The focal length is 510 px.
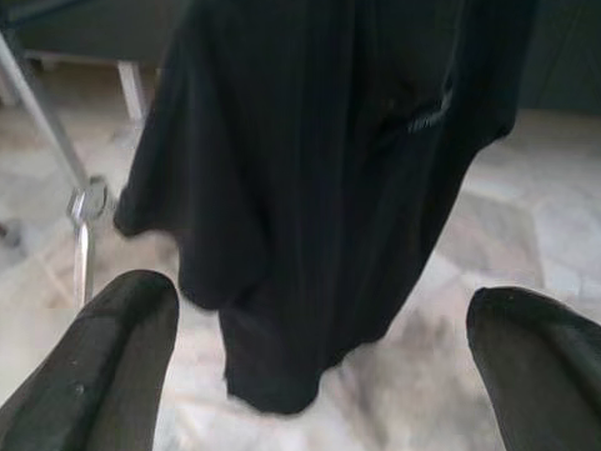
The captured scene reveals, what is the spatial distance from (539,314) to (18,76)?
600mm

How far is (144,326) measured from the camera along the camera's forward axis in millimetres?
79

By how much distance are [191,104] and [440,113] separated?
0.223 metres

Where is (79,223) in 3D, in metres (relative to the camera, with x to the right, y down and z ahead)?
(-0.310, -0.003, 0.707)

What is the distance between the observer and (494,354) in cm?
9.3

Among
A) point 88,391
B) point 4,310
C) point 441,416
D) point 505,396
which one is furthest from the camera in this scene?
point 4,310

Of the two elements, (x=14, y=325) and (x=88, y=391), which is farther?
(x=14, y=325)

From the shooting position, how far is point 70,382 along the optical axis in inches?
2.42

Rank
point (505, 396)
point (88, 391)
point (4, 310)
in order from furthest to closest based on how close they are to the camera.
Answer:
point (4, 310) → point (505, 396) → point (88, 391)

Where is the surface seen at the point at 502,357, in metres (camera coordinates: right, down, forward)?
(0.036, 0.023, 0.090)

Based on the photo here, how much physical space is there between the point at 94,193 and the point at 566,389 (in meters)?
0.721

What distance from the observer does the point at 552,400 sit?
0.239ft

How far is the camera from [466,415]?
86.8 centimetres

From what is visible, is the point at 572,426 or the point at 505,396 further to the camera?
the point at 505,396

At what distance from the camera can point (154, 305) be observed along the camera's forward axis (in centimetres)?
8.6

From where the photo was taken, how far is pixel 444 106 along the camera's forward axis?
0.403 m

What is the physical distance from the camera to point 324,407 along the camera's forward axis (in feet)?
2.819

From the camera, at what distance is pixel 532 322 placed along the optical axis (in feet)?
0.265

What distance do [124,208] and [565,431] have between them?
1.015 feet

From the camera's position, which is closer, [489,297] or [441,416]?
[489,297]

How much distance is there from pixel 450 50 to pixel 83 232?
58.1 centimetres

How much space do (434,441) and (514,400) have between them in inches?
32.96

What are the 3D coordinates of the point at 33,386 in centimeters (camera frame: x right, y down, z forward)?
(-3.4, 2.0, 6.2)
